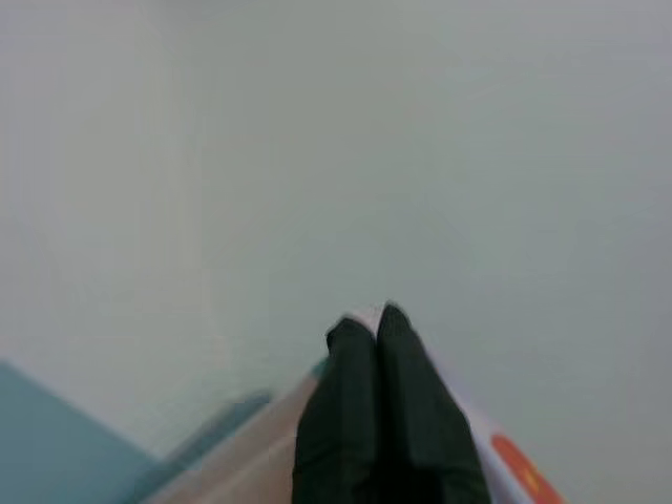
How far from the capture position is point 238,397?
0.817 m

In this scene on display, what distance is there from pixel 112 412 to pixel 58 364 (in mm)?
112

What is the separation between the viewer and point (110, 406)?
62.8 centimetres

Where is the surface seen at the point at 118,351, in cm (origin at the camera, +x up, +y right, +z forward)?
(-14.9, -32.8, 63.9)

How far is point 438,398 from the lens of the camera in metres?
0.073

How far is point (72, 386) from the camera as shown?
0.587m

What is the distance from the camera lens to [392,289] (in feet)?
2.154

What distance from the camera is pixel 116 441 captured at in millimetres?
633

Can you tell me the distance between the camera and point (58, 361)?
0.573 metres

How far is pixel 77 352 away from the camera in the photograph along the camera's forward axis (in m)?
0.590

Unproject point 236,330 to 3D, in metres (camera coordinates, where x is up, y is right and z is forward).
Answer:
(-0.145, -0.185, 0.787)

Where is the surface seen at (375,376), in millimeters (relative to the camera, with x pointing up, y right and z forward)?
(-23, 7, 78)

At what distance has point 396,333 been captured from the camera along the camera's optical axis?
0.285ft
